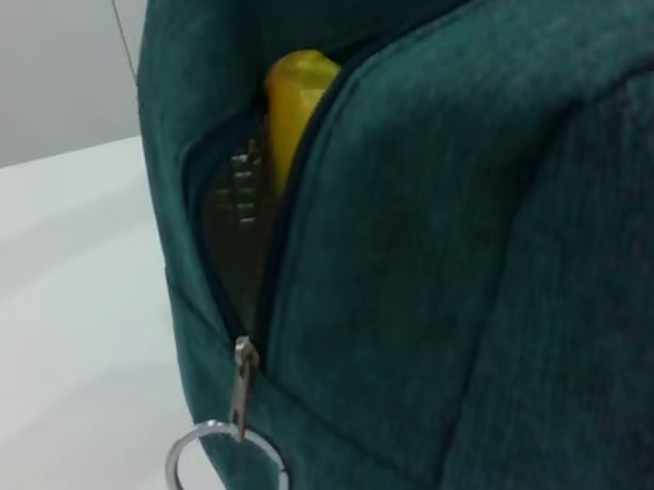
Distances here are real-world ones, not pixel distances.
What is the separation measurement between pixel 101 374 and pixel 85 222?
0.164 meters

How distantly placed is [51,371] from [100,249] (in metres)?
0.115

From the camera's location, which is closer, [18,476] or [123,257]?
[18,476]

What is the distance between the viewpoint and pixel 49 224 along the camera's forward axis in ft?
1.849

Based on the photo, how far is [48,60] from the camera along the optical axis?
1.379m

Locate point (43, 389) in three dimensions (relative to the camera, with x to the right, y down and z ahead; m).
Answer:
(-0.122, 0.062, 0.412)

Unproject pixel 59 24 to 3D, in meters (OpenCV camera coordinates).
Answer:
(-0.378, -0.312, 1.357)

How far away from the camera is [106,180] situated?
2.021 ft

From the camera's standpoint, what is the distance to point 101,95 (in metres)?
1.413

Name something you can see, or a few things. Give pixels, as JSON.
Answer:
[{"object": "banana", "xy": [292, 111]}, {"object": "bag", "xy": [530, 254]}]

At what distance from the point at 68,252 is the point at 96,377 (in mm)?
131

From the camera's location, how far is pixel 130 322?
1.487 feet

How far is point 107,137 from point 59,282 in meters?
0.984

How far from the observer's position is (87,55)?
138.3cm

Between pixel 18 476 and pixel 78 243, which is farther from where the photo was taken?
pixel 78 243

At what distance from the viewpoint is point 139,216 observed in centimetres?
55.9

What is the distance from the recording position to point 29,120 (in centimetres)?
141.6
